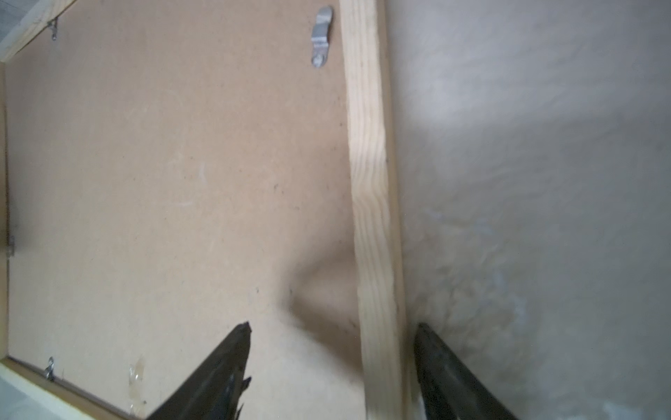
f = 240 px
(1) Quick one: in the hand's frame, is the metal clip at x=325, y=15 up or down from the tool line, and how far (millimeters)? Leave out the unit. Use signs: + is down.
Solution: -112
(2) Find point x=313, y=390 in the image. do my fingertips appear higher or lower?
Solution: higher
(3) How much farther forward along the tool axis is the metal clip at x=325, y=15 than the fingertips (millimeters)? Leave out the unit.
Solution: 70
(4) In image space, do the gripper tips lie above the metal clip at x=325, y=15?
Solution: no
